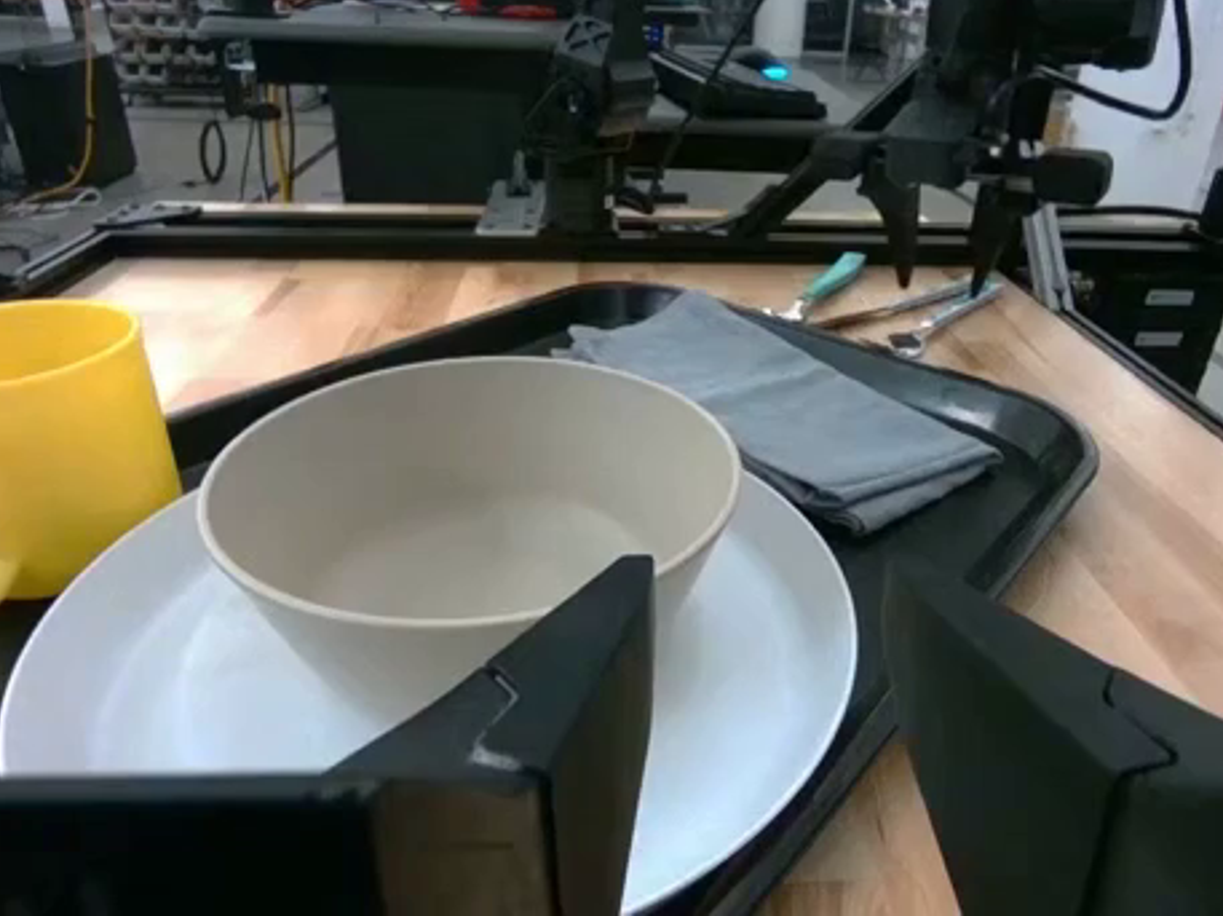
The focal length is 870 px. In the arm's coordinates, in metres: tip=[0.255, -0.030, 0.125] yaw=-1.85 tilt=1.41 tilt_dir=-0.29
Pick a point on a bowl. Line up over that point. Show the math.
Bowl: at (472, 531)
Going straight down, the gripper lands: below the image
Gap right in the image ≈ -0.093 m
Gap up in the image ≈ 0.203 m
Image right, in the arm's axes = (cos(yaw), sin(yaw)) = (cos(-1.85), sin(-1.85)) = (-0.276, -0.961)
Image up, in the arm's axes = (-sin(yaw), cos(yaw)) = (0.961, -0.276)
Move = gap right × image right + gap up × image up = -0.093 × (-0.276, -0.961) + 0.203 × (0.961, -0.276) = (0.221, 0.033) m
Target = tip + move = (0.255, -0.030) + (0.221, 0.033) = (0.476, 0.003) m
Distance to move = √(0.221² + 0.033²) = 0.223 m
Lined up already (within 0.02 m)? 0.223 ≥ 0.02, so no
